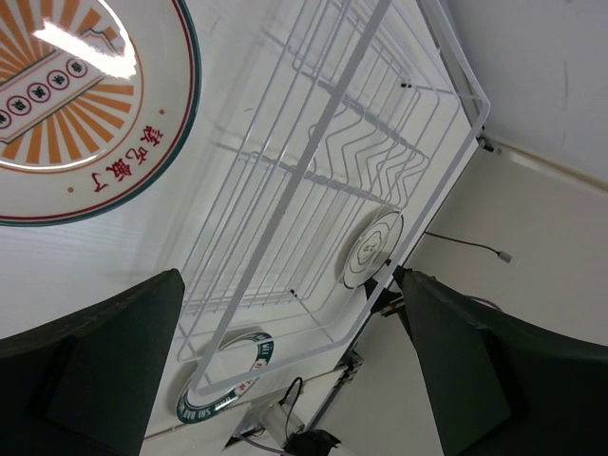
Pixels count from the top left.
Where in the image do you see an orange sunburst plate, and how far from the camera (in millimeters)? Answer: (77, 95), 249 mm
Find a dish rack and give the pixel. Answer: (332, 171)
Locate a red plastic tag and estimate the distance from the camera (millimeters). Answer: I don't see a red plastic tag.
As seen in the photo, which lies farther from the camera: the blue-green rimmed plate at (236, 360) or the surface at (178, 89)? Answer: Of the blue-green rimmed plate at (236, 360) and the surface at (178, 89), the one with the larger depth is the blue-green rimmed plate at (236, 360).
